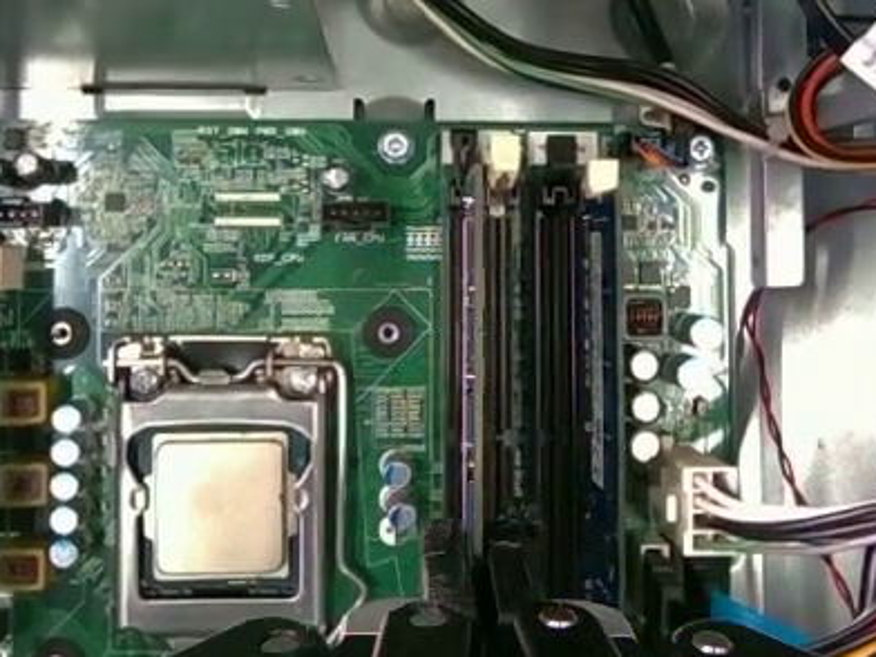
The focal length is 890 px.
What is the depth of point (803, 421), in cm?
22.4
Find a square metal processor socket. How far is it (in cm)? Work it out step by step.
Pixel: (217, 510)
Endpoints: (217, 432), (217, 577)
Size in the image = 577 − 432 = 145 px
Physical size ≈ 3.2 cm
Depth = focal length × physical size ÷ size in the image = 890 × 3.2 ÷ 145 = 19.6 cm
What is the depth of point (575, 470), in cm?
19.7
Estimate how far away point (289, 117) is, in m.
0.215
